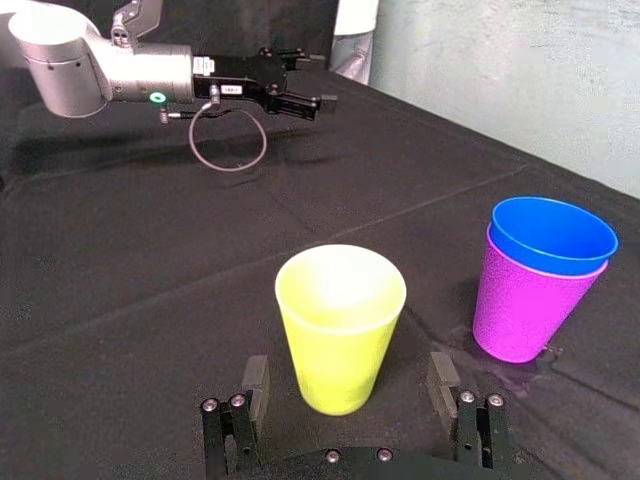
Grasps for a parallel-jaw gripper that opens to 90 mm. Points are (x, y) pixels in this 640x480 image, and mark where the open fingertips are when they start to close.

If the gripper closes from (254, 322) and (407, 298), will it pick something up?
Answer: Yes

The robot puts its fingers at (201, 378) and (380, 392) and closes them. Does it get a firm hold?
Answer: No

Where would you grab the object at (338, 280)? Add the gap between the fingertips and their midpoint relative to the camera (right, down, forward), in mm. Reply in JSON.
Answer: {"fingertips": [[260, 320], [418, 330]], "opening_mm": 83, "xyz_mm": [8, 42, 208]}

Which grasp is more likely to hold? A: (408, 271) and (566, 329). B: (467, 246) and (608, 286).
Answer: B

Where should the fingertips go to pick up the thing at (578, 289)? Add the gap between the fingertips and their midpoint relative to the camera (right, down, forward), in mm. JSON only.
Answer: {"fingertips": [[464, 241], [615, 295]], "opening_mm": 85, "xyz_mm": [125, 12, 234]}

